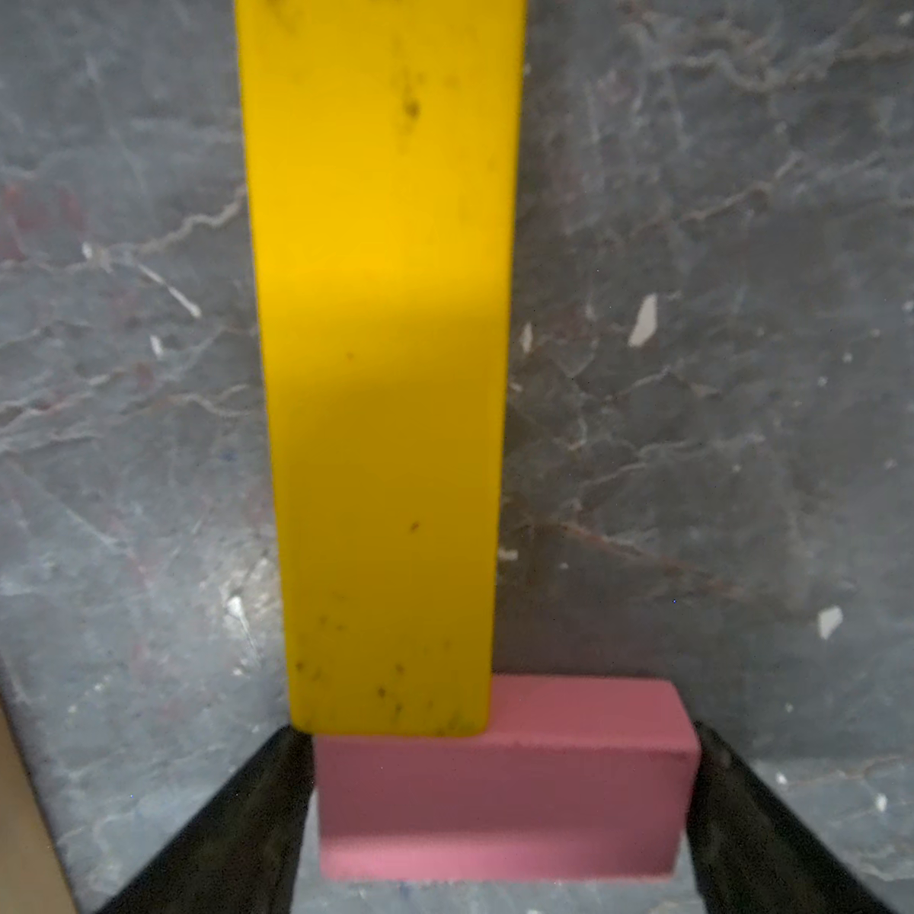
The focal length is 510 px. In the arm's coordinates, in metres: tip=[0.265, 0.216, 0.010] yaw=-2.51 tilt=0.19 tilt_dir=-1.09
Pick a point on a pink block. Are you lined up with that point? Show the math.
Pink block: pixel (548, 797)
Going straight down, the gripper lands at: (511, 750)
Gap right in the image ~ 0.006 m
Gap up in the image ~ 0.004 m
Image right, in the arm's axes = (cos(yaw), sin(yaw)) = (cos(-2.51), sin(-2.51)) = (-0.807, -0.590)
Image up, in the arm's axes = (-sin(yaw), cos(yaw)) = (0.590, -0.807)
Move = gap right * image right + gap up * image up = 0.006 * (-0.807, -0.590) + 0.004 * (0.590, -0.807) = (-0.002, -0.007) m
Goal = tip + move = (0.265, 0.216) + (-0.002, -0.007) = (0.263, 0.209) m
Length of the move = sqrt((-0.002)**2 + (-0.007)**2) = 0.007 m
Lined up (within 0.02 m)? 0.007 < 0.02, so yes
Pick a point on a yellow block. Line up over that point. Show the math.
Yellow block: pixel (381, 87)
Going straight down, the gripper lands at: (511, 750)
Gap right in the image ~ -0.016 m
Gap up in the image ~ 0.096 m
Image right, in the arm's axes = (cos(yaw), sin(yaw)) = (cos(-2.51), sin(-2.51)) = (-0.807, -0.590)
Image up, in the arm's axes = (-sin(yaw), cos(yaw)) = (0.590, -0.807)
Move = gap right * image right + gap up * image up = -0.016 * (-0.807, -0.590) + 0.096 * (0.590, -0.807) = (0.070, -0.068) m
Goal = tip + move = (0.265, 0.216) + (0.070, -0.068) = (0.335, 0.148) m
Length of the move = sqrt(0.070**2 + (-0.068)**2) = 0.098 m
Lined up already (within 0.02 m)? 0.098 >= 0.02, so no
